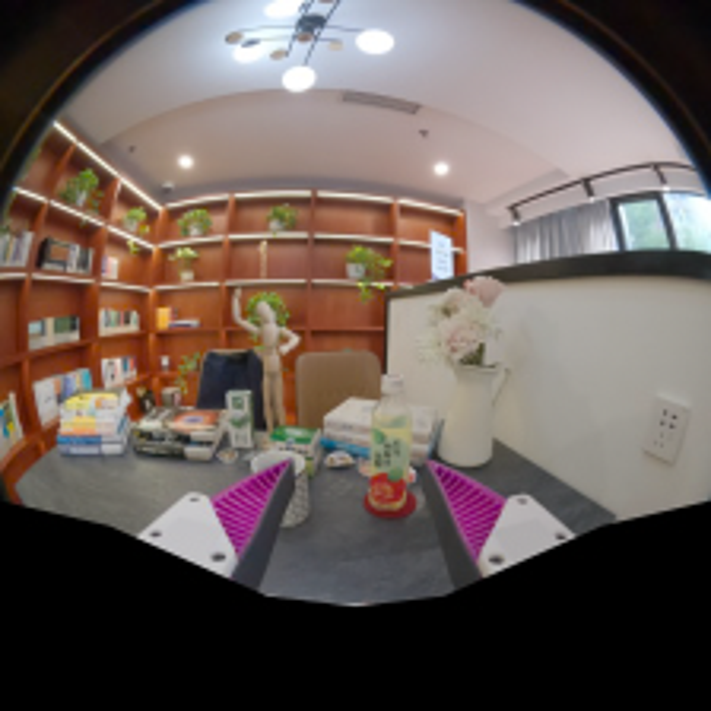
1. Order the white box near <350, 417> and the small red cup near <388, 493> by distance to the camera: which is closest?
the small red cup
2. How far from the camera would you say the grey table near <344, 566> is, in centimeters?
26.6 centimeters
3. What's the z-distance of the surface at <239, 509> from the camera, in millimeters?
92 millimeters
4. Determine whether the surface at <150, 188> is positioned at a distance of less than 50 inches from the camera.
nope
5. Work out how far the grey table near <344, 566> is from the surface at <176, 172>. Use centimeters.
291.7 centimeters
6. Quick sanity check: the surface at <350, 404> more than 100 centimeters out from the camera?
nope
